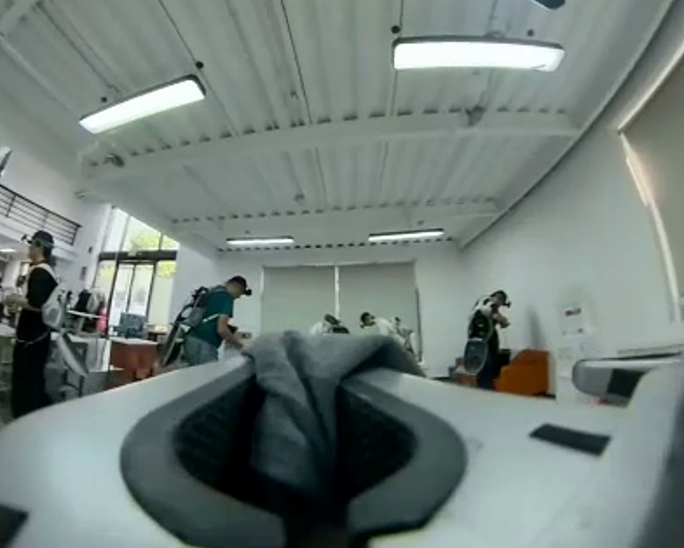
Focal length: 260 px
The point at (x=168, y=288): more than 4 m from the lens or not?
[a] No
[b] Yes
[b] Yes
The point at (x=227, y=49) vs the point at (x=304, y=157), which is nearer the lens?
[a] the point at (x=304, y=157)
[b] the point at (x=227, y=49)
[b] the point at (x=227, y=49)
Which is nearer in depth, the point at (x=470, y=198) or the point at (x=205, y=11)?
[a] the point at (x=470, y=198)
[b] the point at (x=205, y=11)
[b] the point at (x=205, y=11)
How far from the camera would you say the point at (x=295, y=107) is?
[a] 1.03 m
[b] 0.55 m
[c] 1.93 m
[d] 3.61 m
[c] 1.93 m
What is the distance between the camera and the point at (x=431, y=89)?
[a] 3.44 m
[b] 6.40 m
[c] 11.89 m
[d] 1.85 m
[d] 1.85 m
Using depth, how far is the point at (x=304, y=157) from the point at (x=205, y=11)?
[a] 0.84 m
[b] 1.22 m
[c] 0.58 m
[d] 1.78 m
[d] 1.78 m
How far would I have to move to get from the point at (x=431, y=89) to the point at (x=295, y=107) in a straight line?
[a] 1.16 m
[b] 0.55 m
[a] 1.16 m
